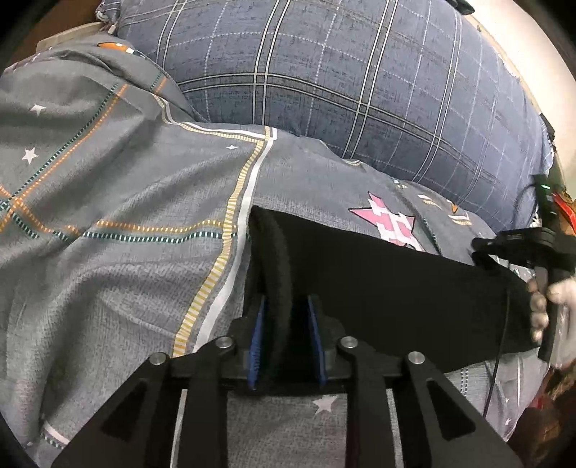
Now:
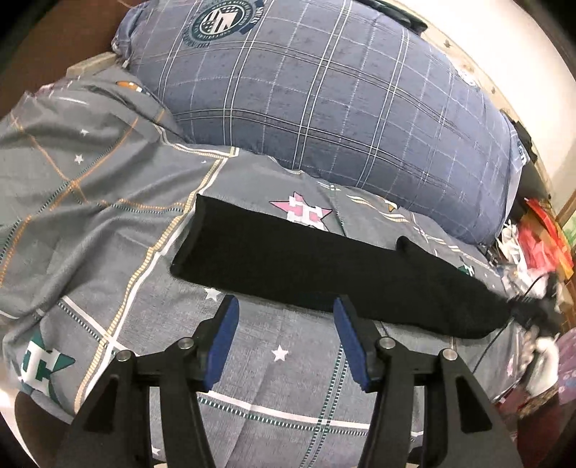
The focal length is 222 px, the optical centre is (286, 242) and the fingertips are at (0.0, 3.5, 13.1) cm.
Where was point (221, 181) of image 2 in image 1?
[270, 179]
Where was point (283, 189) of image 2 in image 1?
[355, 188]
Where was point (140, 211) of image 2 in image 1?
[139, 238]
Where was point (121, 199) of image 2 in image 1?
[102, 218]
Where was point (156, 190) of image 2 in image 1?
[165, 196]
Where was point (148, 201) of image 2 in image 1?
[151, 216]
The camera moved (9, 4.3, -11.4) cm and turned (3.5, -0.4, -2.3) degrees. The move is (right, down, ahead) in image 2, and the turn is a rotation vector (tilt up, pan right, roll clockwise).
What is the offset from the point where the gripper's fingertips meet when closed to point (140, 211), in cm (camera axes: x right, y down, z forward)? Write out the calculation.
In image 1: (139, 238)
Lens distortion: too large to triangulate
Estimated depth ≈ 24.0 cm
Right of the camera ≈ -18.8 cm
Down from the camera ≈ -4.0 cm
From the fingertips = (right, down, depth) - fingertips = (-18.8, -4.0, 24.0) - (0.0, 3.5, 13.1) = (-18.8, -7.5, 10.9) cm
Between the fingers? no
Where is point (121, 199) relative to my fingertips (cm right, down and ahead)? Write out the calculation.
In image 1: (102, 218)
Lens distortion: too large to triangulate
Estimated depth ≈ 23.4 cm
Right of the camera ≈ -22.2 cm
Down from the camera ≈ -5.8 cm
From the fingertips = (right, down, depth) - fingertips = (-22.2, -5.8, 23.4) - (0.0, 3.5, 13.1) = (-22.2, -9.3, 10.3) cm
Between the fingers? no
